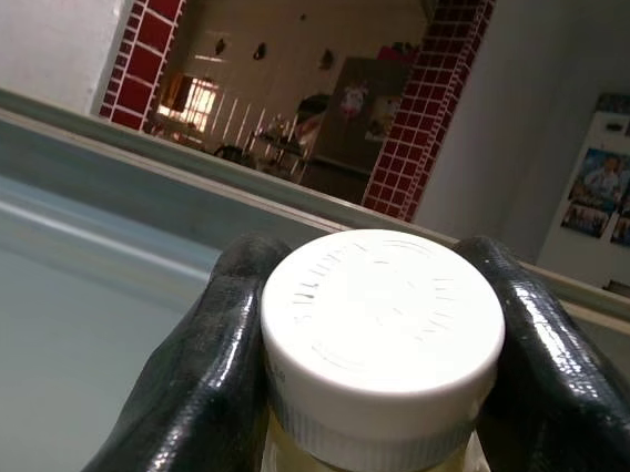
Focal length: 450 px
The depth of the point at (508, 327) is 65 mm.
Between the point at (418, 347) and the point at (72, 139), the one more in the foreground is the point at (418, 347).
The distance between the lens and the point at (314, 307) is 65 mm.
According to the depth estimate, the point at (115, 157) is 188 mm from the camera.
